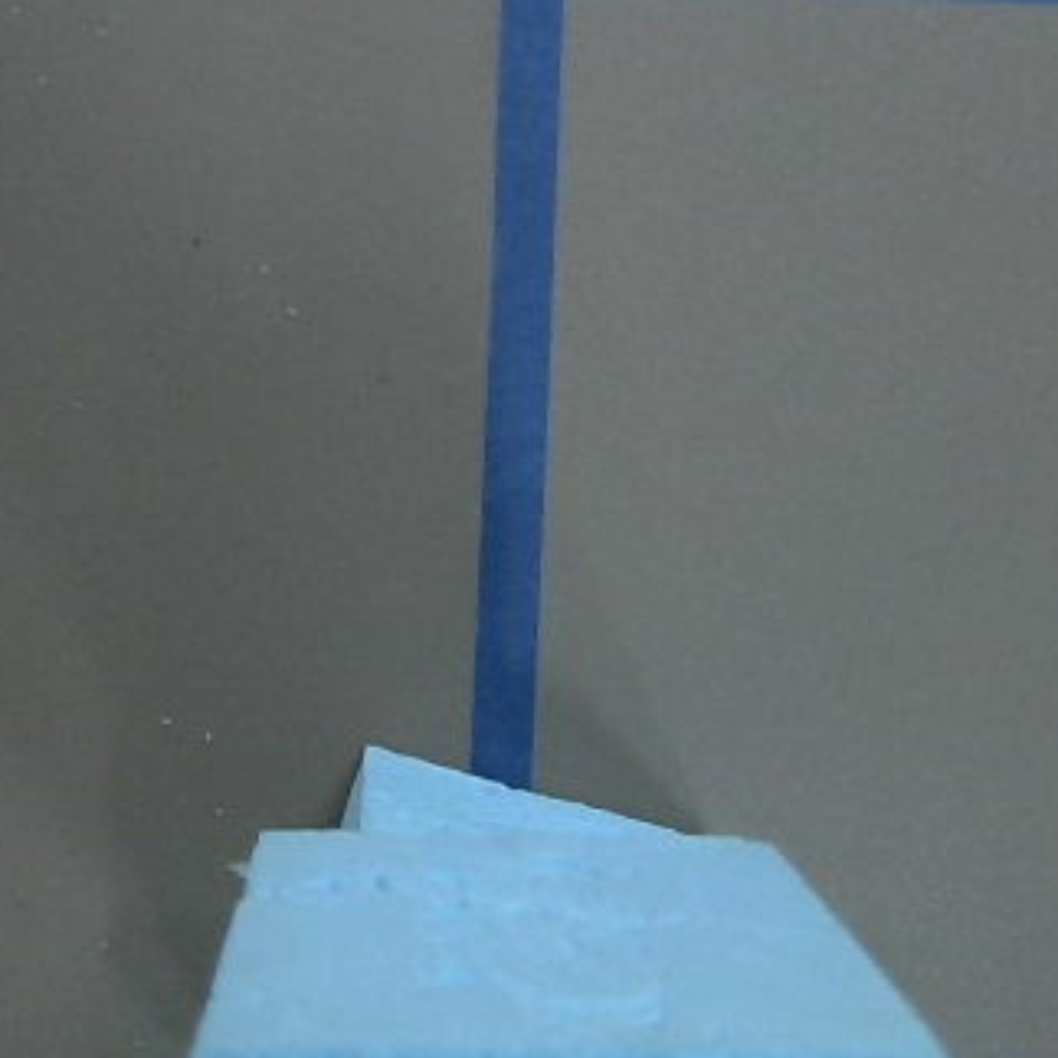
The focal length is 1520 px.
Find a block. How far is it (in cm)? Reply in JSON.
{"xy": [427, 987], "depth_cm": 11.8}
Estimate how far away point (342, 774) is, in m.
0.241
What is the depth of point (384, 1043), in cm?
11.0
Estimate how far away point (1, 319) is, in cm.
23.9
